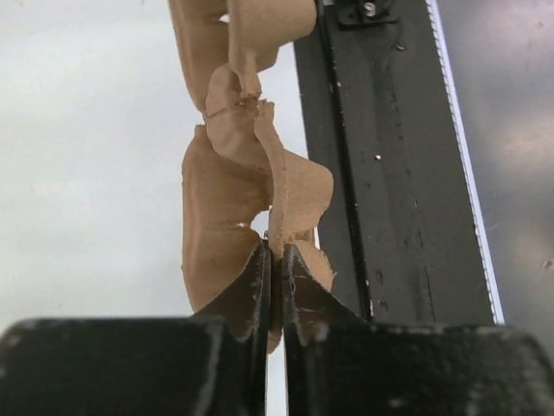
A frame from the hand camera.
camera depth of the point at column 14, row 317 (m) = 0.363
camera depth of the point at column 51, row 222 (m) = 0.381
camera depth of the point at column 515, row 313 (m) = 0.367
